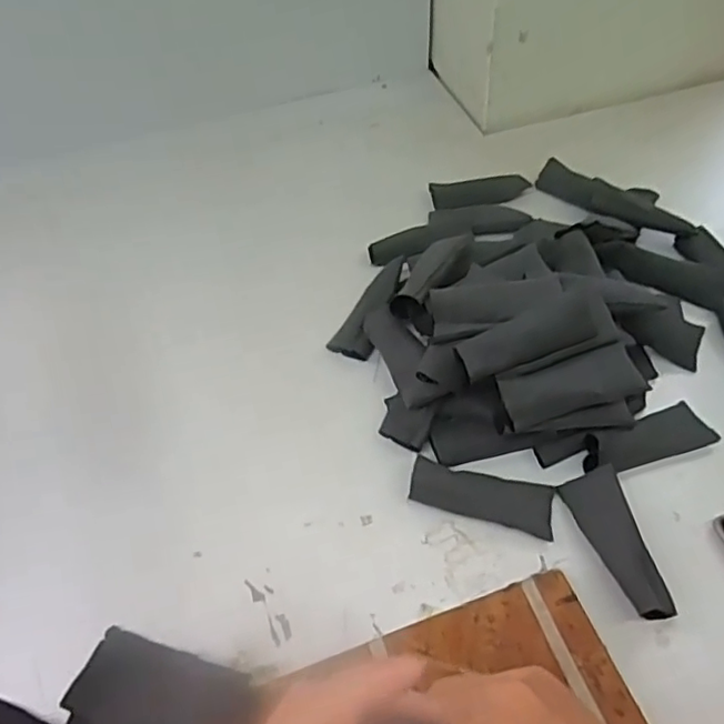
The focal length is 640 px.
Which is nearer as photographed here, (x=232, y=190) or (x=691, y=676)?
(x=691, y=676)

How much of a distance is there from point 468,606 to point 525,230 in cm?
38.8

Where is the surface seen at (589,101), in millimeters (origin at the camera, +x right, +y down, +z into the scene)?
(293, -336, 832)

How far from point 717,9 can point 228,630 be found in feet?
2.829

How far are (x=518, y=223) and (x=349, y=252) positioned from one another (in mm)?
175

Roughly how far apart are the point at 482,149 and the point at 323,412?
0.406 meters

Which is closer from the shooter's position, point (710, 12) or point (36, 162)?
point (710, 12)

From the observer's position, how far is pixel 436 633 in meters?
0.421

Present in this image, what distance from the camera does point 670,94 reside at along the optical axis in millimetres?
868

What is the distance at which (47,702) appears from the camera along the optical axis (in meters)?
0.422

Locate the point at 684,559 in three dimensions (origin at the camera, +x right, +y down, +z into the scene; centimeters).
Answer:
(22.8, 13.9, 45.5)

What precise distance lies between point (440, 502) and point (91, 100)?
0.735 m

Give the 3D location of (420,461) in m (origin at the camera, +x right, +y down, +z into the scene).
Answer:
(0.044, 0.075, 0.486)

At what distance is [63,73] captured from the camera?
2.792ft

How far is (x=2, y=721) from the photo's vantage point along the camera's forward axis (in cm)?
41.0

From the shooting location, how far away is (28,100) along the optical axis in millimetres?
841

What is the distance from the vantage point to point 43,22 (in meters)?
0.830

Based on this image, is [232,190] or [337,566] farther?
[232,190]

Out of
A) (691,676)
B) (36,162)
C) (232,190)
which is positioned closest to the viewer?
(691,676)

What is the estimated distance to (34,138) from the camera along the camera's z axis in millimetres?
851

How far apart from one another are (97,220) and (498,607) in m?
0.620

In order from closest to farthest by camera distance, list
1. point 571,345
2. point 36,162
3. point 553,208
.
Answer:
point 571,345
point 553,208
point 36,162

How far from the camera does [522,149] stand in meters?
0.764
